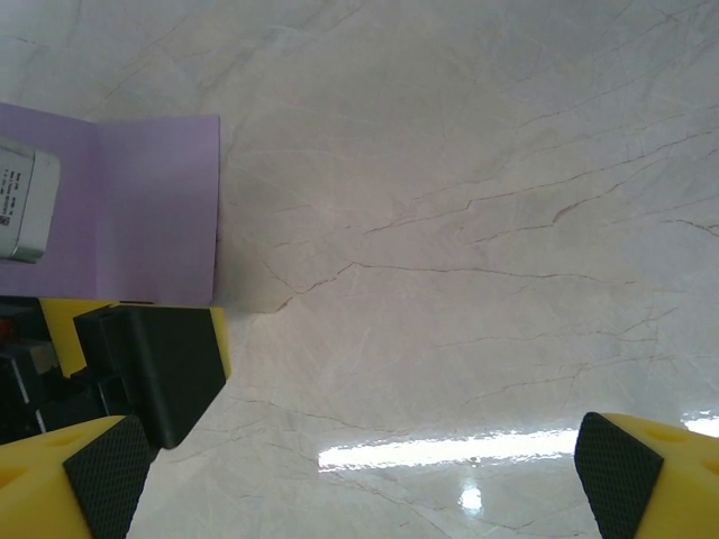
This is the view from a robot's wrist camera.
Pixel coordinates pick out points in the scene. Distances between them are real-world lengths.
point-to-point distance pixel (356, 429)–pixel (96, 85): 26 cm
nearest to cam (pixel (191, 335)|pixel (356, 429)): pixel (191, 335)
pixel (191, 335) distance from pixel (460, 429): 13 cm
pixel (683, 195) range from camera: 16 cm
